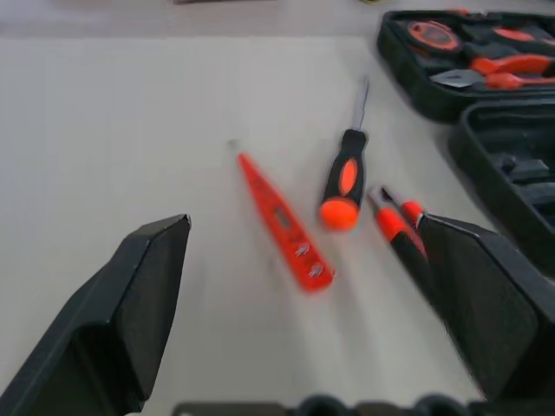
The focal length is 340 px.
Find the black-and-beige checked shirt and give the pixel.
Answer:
no black-and-beige checked shirt visible
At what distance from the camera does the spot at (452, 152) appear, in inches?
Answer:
9.8 inches
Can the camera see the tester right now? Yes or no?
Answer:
yes
